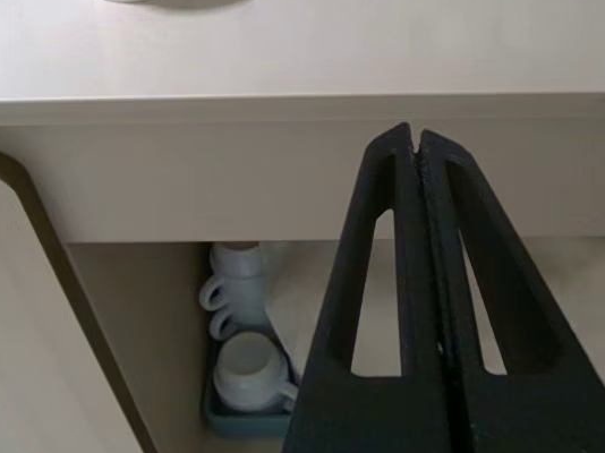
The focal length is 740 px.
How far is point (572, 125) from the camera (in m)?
0.345
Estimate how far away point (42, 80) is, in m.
0.350
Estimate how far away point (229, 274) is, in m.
0.709
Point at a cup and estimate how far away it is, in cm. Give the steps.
Pixel: (253, 372)
Edge pixels: (251, 331), (256, 412)
Apparent size = sqrt((256 - 251)**2 + (412 - 331)**2) = 81 px
Real size ~ 7.8 cm
Distance = focal length * real size / apparent size = 740 * 7.8 / 81 = 71.3 cm
